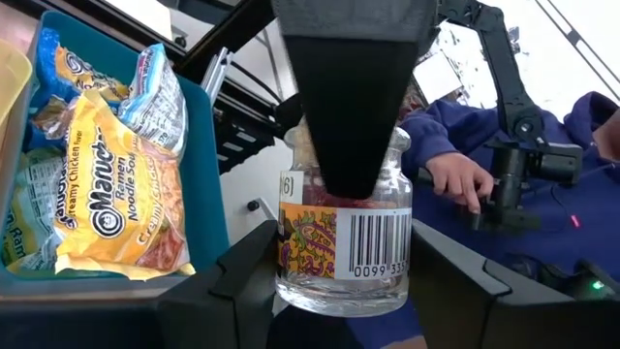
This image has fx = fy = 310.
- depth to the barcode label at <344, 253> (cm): 7.8
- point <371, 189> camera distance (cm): 7.7
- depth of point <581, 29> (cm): 280.7
